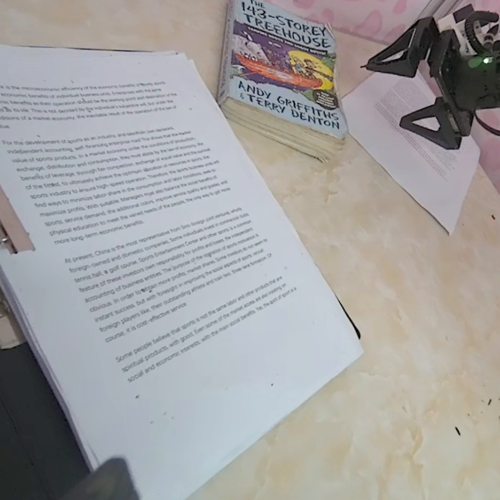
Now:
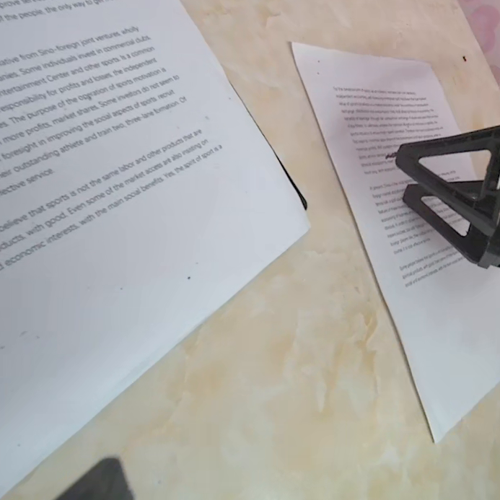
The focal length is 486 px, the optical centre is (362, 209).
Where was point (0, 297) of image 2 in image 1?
[151, 388]
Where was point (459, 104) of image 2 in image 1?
[491, 254]
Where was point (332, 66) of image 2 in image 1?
[378, 227]
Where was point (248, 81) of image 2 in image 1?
[315, 242]
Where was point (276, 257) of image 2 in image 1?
[336, 375]
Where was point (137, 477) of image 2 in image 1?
out of view
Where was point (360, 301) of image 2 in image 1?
[407, 418]
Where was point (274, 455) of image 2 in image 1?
out of view
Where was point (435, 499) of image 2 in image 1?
out of view
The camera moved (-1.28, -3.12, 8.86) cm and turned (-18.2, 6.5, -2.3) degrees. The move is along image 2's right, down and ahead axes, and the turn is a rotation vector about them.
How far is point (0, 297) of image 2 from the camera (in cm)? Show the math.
In image 1: (151, 388)
Lens distortion: small, but non-square pixels can throw off triangulation
Depth ≈ 19.1 cm
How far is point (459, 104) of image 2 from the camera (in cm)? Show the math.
In image 1: (491, 254)
Lens distortion: small, but non-square pixels can throw off triangulation
Depth ≈ 55.4 cm
